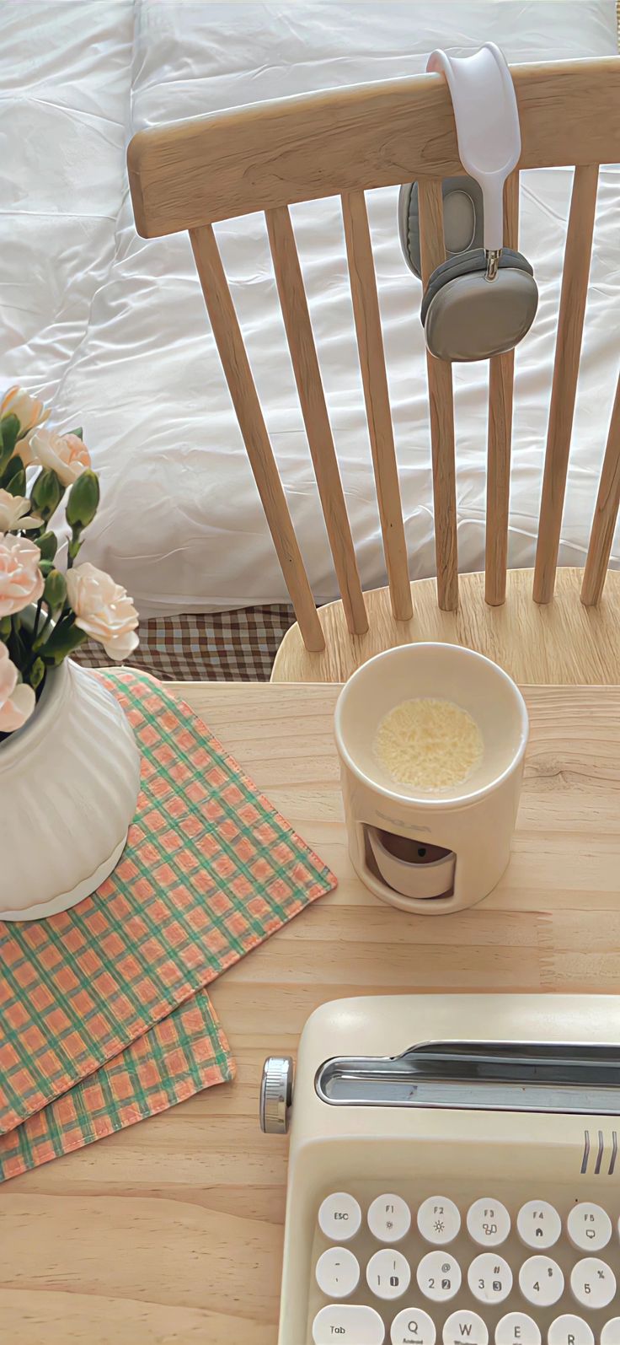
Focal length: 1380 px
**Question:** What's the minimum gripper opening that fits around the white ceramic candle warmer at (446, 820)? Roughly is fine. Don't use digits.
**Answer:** ten centimetres

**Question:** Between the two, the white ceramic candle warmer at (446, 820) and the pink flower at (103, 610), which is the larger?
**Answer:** the white ceramic candle warmer

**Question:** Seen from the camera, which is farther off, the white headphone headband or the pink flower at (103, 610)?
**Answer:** the white headphone headband

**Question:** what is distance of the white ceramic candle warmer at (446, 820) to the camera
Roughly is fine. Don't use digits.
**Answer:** seventy-three centimetres

